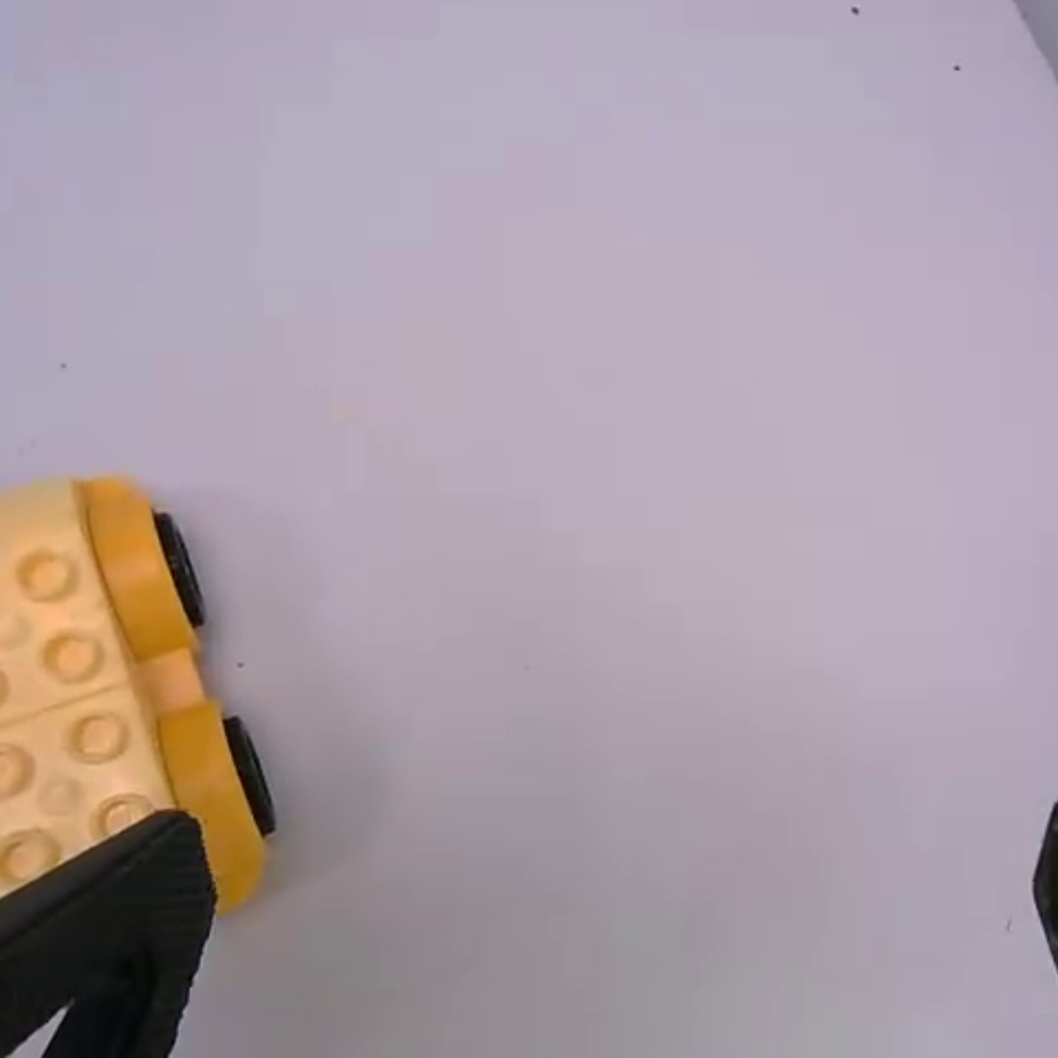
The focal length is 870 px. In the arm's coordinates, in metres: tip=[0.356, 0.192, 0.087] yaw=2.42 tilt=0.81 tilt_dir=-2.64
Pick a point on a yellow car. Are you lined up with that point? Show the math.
Yellow car: pixel (67, 721)
Where the gripper would land if lowered vertically: (450, 827)
Error right in the image ≈ -0.076 m
Error up in the image ≈ 0.020 m
Image right, in the arm's axes = (cos(yaw), sin(yaw)) = (cos(2.42), sin(2.42)) = (-0.751, 0.661)
Image up, in the arm's axes = (-sin(yaw), cos(yaw)) = (-0.661, -0.751)
Move = error right × image right + error up × image up = -0.076 × (-0.751, 0.661) + 0.020 × (-0.661, -0.751) = (0.044, -0.065) m
New position = tip + move = (0.356, 0.192) + (0.044, -0.065) = (0.400, 0.127) m
Length of the move = √(0.044² + (-0.065)²) = 0.078 m
Lined up (within 0.02 m)? 0.078 ≥ 0.02, so no
